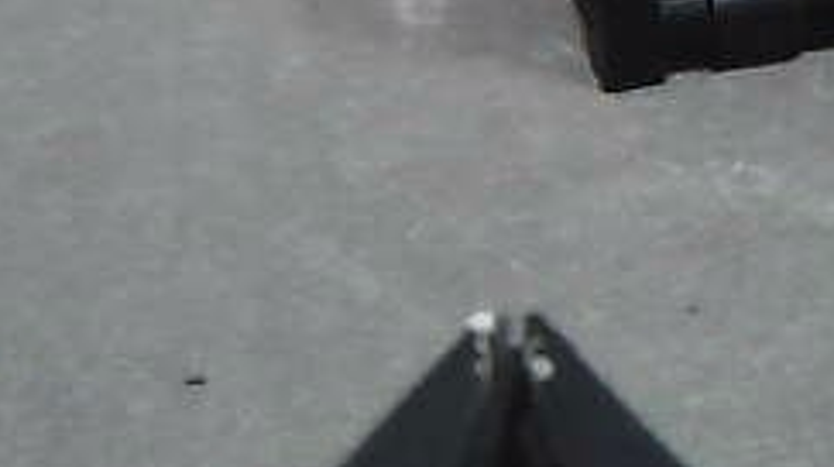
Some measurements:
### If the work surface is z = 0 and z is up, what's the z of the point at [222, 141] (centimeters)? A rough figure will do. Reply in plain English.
The point at [222, 141] is 0 cm above the work surface.

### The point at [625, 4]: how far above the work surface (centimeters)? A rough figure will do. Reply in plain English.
The point at [625, 4] is 2 cm above the work surface.

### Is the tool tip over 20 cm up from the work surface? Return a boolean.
False

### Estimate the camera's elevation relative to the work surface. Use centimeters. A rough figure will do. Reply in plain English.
The lens's height over the work surface is 22 cm.

